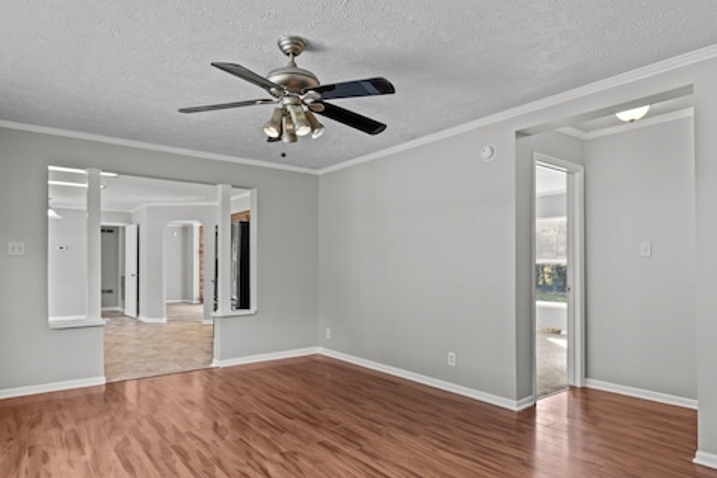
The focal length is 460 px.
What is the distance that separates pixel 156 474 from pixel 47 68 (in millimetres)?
2642

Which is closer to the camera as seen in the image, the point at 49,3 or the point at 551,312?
the point at 49,3

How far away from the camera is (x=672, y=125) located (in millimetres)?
4232

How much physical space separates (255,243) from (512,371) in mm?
3243

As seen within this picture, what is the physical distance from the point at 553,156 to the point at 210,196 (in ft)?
21.0

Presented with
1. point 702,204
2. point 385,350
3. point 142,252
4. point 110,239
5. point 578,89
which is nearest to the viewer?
point 702,204

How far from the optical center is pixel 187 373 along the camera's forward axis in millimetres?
4917

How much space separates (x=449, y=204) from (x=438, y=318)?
1127 millimetres

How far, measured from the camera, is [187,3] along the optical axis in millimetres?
2260

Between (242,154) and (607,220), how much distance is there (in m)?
3.87

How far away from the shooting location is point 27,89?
326 cm

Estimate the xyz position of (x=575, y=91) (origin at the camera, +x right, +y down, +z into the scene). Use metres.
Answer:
(1.56, -1.06, 3.52)

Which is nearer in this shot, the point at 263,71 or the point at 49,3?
the point at 49,3

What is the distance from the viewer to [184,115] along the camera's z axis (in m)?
3.87

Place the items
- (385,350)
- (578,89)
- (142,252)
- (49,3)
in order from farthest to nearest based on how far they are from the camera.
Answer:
(142,252), (385,350), (578,89), (49,3)

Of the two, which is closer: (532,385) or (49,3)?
(49,3)

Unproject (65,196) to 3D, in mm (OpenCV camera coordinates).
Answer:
(-5231, -748, 7933)

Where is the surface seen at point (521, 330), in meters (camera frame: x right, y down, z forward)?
(1.36, 0.79, 3.97)

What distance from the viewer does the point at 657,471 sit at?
2.76 m

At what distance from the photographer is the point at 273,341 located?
5.68 m

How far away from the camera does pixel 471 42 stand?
109 inches

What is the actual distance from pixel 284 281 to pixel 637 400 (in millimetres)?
3888

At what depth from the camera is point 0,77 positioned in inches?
120
